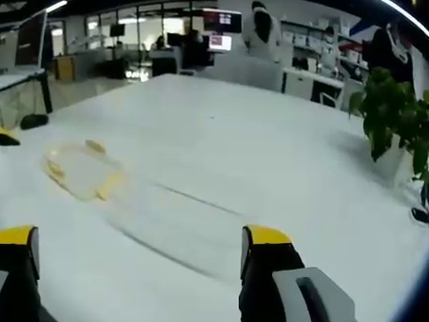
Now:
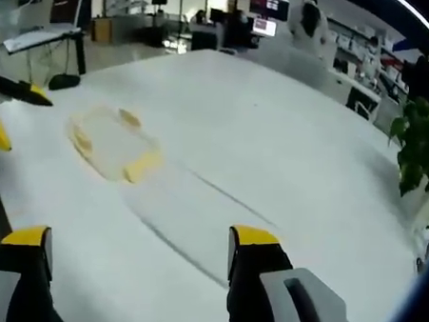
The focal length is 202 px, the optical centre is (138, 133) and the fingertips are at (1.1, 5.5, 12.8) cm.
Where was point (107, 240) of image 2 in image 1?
[90, 251]
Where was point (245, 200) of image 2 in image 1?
[218, 202]
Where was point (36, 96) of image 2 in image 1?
[5, 138]
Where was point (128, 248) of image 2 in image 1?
[111, 255]
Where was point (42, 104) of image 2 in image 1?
[11, 144]
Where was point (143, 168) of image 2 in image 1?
[112, 186]
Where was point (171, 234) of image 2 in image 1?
[152, 240]
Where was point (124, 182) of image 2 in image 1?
[97, 200]
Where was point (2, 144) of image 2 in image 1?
out of view
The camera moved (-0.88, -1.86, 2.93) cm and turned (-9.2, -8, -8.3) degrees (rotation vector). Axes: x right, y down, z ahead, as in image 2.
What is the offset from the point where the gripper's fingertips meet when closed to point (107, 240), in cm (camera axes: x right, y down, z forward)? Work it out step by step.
Same point in image 1: (90, 251)
Lens distortion: too large to triangulate
Depth ≈ 20.3 cm
Right of the camera ≈ -3.5 cm
Down from the camera ≈ 12.1 cm
From the fingertips = (right, down, depth) - fingertips = (-3.5, 12.1, 20.3) - (1.1, 5.5, 12.8) = (-4.6, 6.6, 7.5) cm
Is that point where the fingertips would close? no
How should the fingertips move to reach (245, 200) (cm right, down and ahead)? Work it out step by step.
Same point in image 1: (218, 202)
Lens distortion: too large to triangulate
Depth ≈ 24.3 cm
Right of the camera ≈ 15.1 cm
Down from the camera ≈ 9.4 cm
From the fingertips = (right, down, depth) - fingertips = (15.1, 9.4, 24.3) - (1.1, 5.5, 12.8) = (14.0, 3.9, 11.5) cm
Is that point where the fingertips would close? no
